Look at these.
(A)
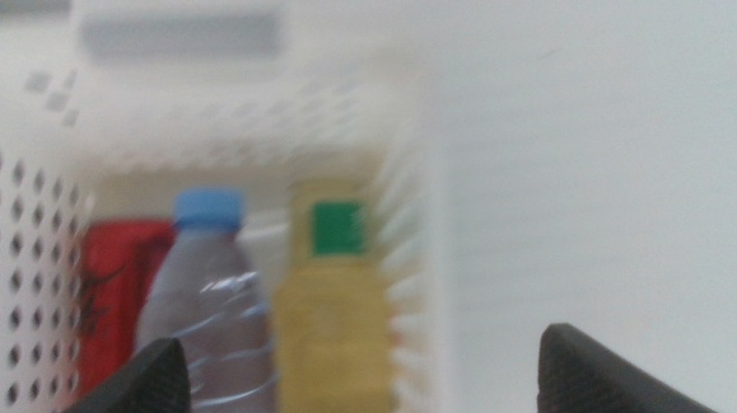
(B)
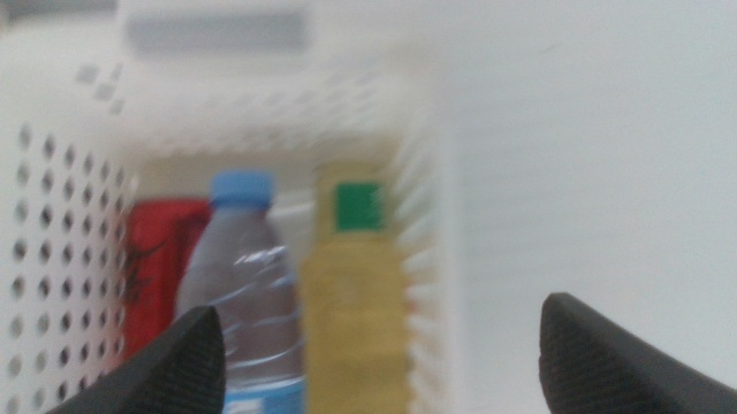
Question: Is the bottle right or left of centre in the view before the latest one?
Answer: left

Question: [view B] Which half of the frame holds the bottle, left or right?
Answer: left

